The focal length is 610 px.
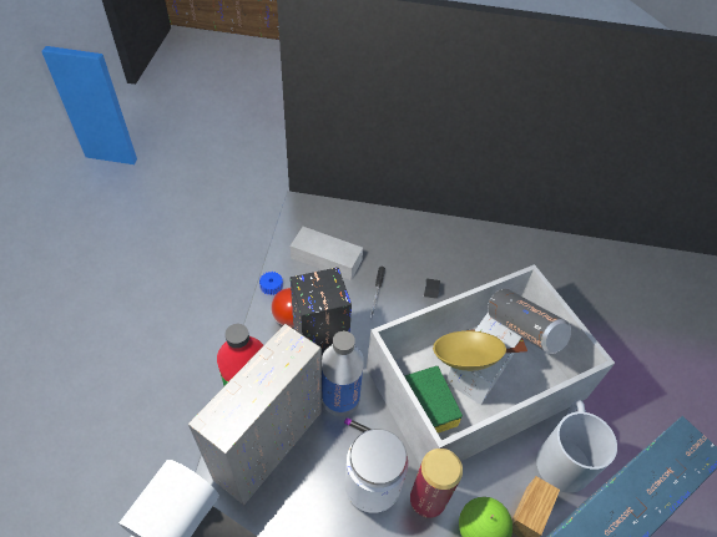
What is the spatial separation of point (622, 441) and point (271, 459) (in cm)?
54.0

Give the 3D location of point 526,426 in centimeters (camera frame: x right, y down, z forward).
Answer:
(26.0, 24.5, 93.2)

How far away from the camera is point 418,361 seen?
1002mm

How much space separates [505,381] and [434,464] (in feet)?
0.892

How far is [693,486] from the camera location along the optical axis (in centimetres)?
59.1

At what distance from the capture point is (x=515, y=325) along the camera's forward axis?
892 millimetres

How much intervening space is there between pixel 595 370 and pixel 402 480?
0.326 meters

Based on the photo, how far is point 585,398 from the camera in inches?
38.16

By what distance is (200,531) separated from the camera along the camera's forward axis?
0.576 meters

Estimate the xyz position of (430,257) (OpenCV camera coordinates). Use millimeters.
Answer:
(136, -21, 1143)

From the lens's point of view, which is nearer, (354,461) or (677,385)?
(354,461)

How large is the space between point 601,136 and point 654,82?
124 millimetres

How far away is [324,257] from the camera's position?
3.555 feet

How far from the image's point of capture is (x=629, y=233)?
4.079 ft

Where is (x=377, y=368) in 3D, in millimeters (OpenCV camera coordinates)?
(29, 154, 935)

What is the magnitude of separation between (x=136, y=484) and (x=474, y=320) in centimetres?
107.7

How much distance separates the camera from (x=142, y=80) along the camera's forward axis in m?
2.634

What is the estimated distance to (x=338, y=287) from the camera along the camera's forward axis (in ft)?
2.737

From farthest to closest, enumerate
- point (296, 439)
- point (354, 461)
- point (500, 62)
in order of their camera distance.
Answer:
point (500, 62)
point (296, 439)
point (354, 461)

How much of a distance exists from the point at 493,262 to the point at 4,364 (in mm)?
1476

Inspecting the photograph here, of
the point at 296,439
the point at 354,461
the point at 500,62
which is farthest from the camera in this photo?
the point at 500,62
